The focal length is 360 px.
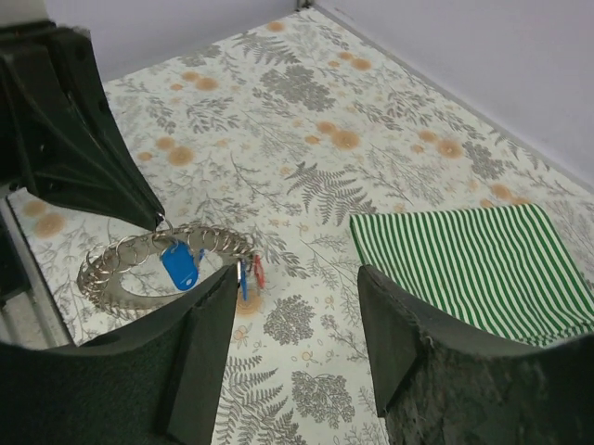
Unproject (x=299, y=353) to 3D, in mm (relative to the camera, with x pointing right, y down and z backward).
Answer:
(-1, 143, -408)

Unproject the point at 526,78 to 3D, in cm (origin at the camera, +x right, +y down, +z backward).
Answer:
(36.6, -24.0, -58.1)

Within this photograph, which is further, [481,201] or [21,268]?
[481,201]

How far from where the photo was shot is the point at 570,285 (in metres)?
0.447

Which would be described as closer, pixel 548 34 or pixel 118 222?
pixel 118 222

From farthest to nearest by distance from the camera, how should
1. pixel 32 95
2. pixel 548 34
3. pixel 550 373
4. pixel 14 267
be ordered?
pixel 548 34 → pixel 14 267 → pixel 32 95 → pixel 550 373

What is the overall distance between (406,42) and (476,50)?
0.154 m

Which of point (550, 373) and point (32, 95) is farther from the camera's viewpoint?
point (32, 95)

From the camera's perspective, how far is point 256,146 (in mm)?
582

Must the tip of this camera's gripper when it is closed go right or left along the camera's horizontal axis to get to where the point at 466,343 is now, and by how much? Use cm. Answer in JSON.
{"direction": "right", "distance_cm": 3.3}

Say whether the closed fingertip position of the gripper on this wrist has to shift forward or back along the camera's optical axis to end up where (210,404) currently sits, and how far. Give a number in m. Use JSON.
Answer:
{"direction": "back", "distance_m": 0.042}

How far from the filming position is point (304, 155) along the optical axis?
0.575 meters

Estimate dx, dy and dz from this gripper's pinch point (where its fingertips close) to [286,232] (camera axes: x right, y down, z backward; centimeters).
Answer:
(-1.8, -1.1, -34.6)

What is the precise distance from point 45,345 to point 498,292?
0.538 m

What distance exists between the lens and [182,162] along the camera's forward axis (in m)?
0.557

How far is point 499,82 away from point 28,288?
0.769 meters

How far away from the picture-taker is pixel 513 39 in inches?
22.29

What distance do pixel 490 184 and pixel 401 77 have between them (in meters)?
0.284

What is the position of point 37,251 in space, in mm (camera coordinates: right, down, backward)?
(-339, 32, -463)

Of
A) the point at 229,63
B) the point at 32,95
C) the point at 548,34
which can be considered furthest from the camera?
the point at 229,63

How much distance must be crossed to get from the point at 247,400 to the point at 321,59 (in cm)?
62.6

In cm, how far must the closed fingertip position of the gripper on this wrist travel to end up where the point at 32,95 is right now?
17.2

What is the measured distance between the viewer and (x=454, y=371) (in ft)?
0.194

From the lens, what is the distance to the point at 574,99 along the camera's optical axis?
0.544m

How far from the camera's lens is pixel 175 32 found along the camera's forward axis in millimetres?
743

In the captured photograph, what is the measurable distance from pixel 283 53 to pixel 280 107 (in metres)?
0.166

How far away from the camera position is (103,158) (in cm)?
22.4
